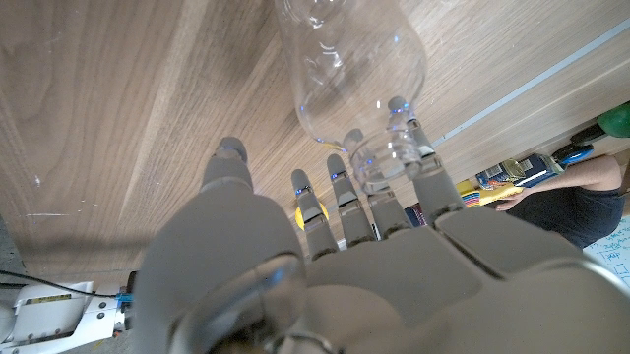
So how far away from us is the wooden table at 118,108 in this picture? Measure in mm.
I'd say 184 mm.
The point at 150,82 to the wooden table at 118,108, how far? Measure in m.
Just about 0.041 m.
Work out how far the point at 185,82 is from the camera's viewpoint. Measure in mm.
Depth: 177 mm.
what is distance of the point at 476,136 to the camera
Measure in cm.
The camera is 36.6 cm from the point at 476,136.
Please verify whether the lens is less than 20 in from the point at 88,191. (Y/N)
Y.
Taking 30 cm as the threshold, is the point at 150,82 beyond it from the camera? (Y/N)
N.
